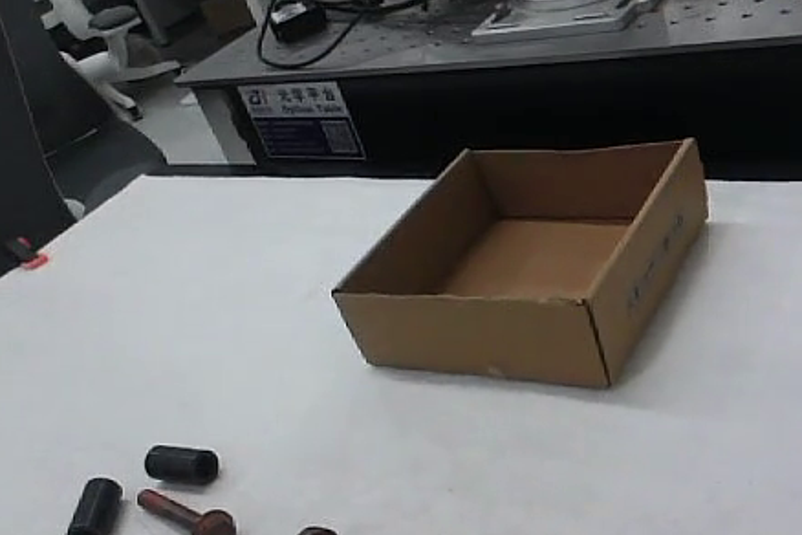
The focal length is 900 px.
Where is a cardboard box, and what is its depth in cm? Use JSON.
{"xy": [531, 264], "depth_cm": 52.7}
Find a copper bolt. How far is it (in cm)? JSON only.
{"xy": [215, 528], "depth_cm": 39.9}
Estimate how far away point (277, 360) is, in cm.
52.4
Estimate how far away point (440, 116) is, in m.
0.694
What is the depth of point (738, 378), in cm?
40.9
